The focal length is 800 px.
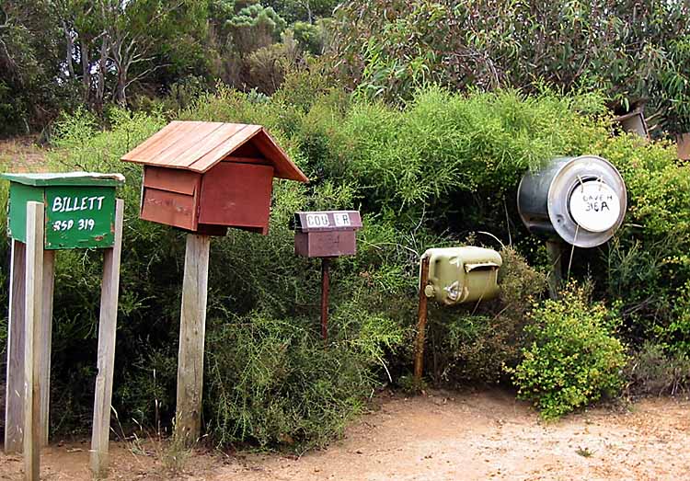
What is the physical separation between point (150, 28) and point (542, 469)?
2005cm

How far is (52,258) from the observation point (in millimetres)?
4406

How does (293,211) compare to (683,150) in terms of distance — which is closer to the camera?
(293,211)

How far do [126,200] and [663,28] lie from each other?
7751mm

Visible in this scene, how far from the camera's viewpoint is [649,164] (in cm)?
752

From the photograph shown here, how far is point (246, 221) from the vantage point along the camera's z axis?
466 cm

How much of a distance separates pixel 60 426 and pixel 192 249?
1489 millimetres

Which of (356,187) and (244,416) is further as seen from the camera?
(356,187)

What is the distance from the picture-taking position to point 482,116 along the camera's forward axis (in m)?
7.23

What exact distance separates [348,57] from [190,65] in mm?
13388

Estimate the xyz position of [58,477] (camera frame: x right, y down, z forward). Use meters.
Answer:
(-1.57, 1.30, 4.42)

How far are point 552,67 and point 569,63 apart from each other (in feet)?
0.75

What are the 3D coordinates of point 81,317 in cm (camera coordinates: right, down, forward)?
(-170, 50, 519)

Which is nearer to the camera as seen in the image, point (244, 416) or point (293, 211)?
point (244, 416)

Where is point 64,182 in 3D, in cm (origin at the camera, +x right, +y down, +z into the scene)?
(-146, -30, 418)

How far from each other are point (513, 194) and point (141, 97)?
14.4m

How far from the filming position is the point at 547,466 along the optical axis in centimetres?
490

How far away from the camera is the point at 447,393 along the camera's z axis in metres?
6.38

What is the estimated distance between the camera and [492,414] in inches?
237

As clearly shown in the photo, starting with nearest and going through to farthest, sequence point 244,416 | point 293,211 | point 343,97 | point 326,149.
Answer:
point 244,416
point 293,211
point 326,149
point 343,97

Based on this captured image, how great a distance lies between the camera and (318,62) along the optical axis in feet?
38.1

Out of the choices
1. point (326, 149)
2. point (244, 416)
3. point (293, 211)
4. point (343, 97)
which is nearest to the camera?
point (244, 416)

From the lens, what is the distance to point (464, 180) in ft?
23.6
